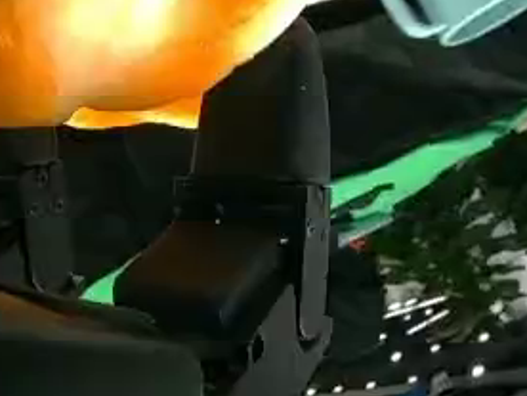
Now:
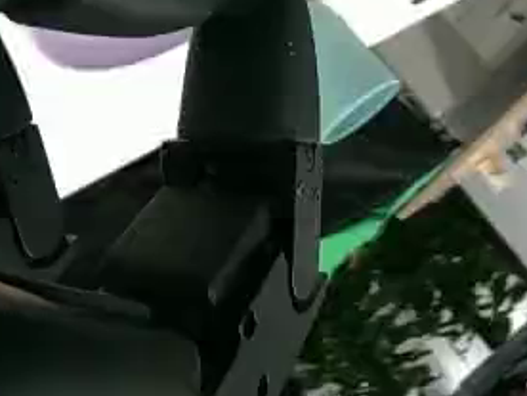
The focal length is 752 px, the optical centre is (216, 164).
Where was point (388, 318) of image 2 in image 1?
[486, 228]
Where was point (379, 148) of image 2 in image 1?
[509, 55]
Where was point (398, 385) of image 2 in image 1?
[483, 295]
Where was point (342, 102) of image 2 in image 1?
out of view
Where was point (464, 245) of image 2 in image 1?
out of view
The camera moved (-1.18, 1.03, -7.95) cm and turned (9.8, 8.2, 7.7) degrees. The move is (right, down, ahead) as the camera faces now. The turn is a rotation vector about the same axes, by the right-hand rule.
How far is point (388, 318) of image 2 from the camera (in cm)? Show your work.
In image 1: (486, 228)
Lens distortion: small
With the camera's turn undone = (486, 228) rotated by (-9.8, -8.2, -7.7) degrees = (389, 326)
Shift in y = 326 - 318 = 8 px, too small to triangulate
Depth by eye ≈ 403.5 cm
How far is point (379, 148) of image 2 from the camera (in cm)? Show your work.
In image 1: (509, 55)
Lens distortion: small
With the camera's turn undone = (509, 55) rotated by (-9.8, -8.2, -7.7) degrees = (380, 157)
Shift in y = 157 - 148 = 9 px, too small to triangulate
Depth by eye ≈ 122.1 cm
